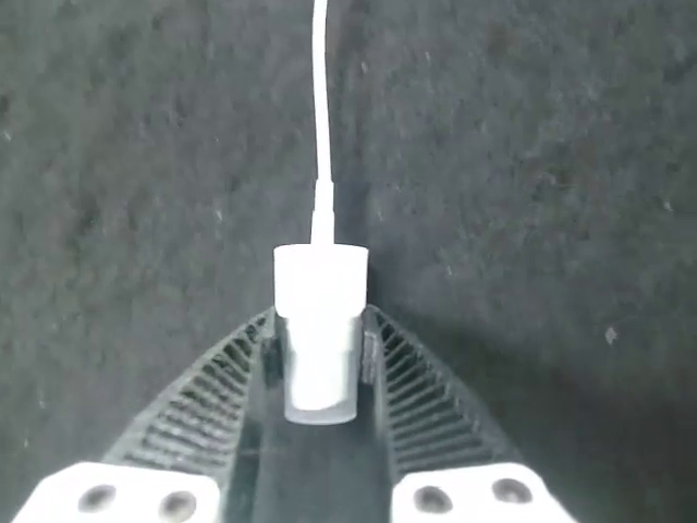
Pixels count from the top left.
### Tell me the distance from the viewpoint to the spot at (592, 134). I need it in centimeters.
around 11.7 cm

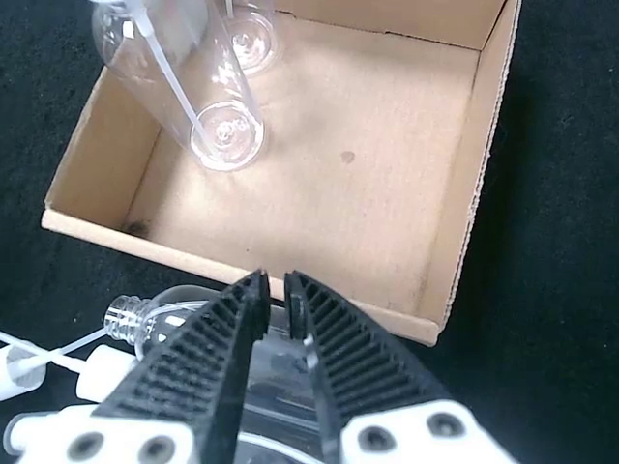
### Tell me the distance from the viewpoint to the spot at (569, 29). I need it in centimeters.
around 21.6 cm

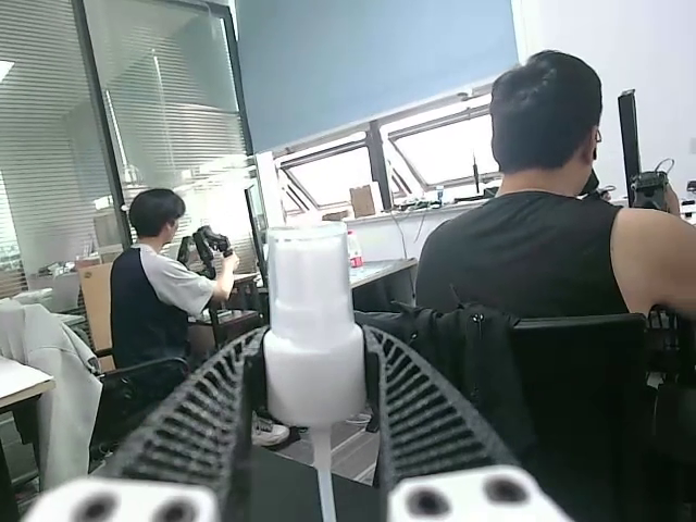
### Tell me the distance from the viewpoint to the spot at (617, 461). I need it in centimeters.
around 63.3 cm

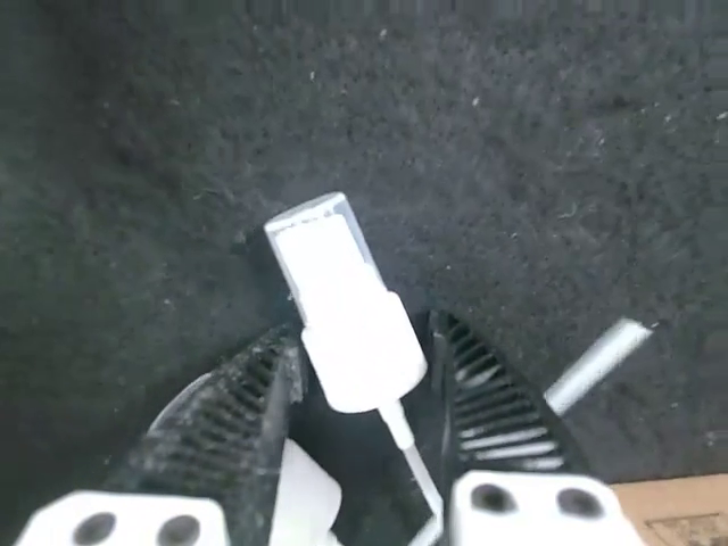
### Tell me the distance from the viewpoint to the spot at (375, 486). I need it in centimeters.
around 13.2 cm

